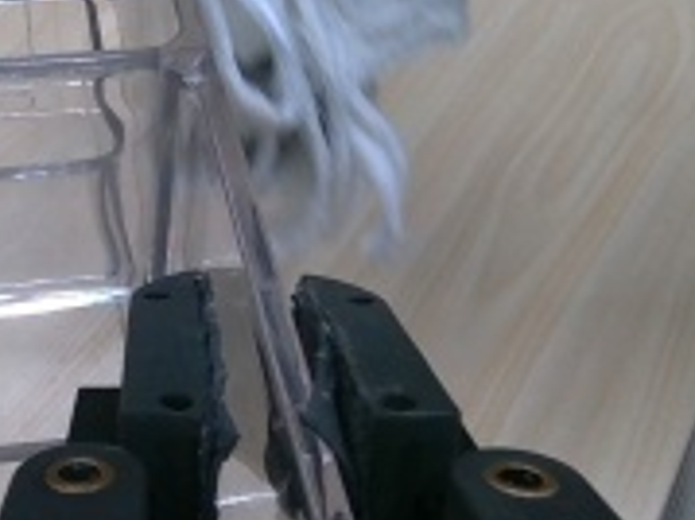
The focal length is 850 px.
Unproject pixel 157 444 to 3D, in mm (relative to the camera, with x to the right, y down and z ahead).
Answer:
(-17, 17, 75)

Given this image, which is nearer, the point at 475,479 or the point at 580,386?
the point at 475,479

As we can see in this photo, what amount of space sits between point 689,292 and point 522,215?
0.174 ft

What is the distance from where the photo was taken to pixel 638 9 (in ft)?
1.184

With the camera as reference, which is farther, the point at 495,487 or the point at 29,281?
the point at 29,281

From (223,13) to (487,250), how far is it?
0.170m

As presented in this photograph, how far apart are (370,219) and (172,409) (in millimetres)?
200

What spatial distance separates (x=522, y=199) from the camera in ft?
0.949

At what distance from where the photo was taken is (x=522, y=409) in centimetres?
24.1

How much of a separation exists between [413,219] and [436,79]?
0.068 m

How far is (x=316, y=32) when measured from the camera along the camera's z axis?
5.11 inches

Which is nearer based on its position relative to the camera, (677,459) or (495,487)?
(495,487)

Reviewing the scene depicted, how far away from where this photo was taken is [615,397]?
0.817 feet

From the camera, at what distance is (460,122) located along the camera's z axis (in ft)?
1.007

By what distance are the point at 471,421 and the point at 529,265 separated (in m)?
0.060

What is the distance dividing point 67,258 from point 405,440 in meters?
0.181

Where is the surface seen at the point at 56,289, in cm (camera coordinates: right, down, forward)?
(-8.4, 0.8, 23.2)

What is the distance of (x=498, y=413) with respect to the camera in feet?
0.784

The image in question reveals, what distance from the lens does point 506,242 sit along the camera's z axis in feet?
0.910

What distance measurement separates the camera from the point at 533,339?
256 millimetres

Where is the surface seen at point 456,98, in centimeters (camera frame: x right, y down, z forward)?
(3.6, -5.6, 31.4)
